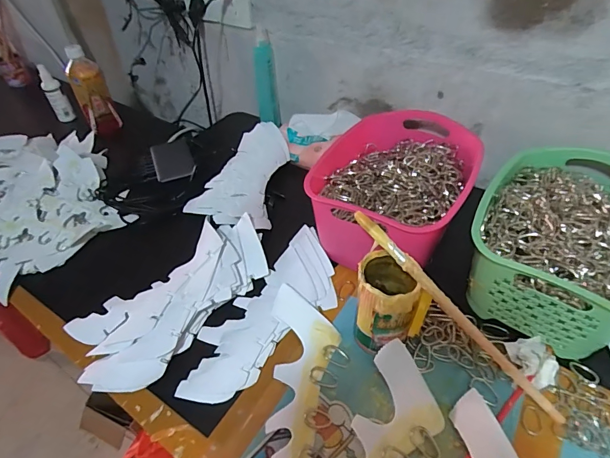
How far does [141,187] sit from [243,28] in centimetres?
37.4

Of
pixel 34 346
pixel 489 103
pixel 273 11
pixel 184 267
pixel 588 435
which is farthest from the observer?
pixel 34 346

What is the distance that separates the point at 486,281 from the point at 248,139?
19.05 inches

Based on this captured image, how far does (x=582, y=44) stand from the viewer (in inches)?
19.63

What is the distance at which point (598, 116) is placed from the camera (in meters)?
0.535

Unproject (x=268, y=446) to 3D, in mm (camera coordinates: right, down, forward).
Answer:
(-39, 224, 407)

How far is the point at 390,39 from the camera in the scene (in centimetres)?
62.0

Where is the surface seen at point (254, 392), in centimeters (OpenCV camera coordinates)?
(-5.8, 18.7, 44.9)

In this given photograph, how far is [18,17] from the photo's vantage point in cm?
96.8

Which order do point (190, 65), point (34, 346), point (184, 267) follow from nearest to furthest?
point (184, 267) < point (190, 65) < point (34, 346)

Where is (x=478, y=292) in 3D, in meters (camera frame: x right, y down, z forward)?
(0.213, 0.078, 0.491)

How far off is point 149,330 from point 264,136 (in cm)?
41.4

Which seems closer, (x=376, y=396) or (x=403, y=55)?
(x=376, y=396)

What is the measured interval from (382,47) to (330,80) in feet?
0.400

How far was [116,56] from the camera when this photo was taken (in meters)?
1.053

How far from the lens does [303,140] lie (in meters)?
0.746

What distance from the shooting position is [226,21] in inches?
30.33

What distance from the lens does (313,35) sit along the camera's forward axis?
0.690 m

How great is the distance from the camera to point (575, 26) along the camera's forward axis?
0.490 meters

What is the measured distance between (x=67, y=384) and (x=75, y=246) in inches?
33.42

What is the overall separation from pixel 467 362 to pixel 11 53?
4.214 feet

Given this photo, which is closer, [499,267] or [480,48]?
[499,267]

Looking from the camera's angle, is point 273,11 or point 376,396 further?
point 273,11
